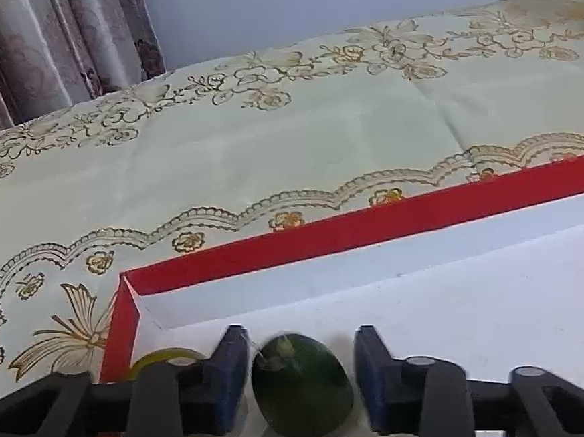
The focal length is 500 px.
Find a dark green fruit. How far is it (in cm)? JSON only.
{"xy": [304, 393], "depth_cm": 14.4}
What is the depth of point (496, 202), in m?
0.201
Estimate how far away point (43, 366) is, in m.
0.208
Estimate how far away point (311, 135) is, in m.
0.320
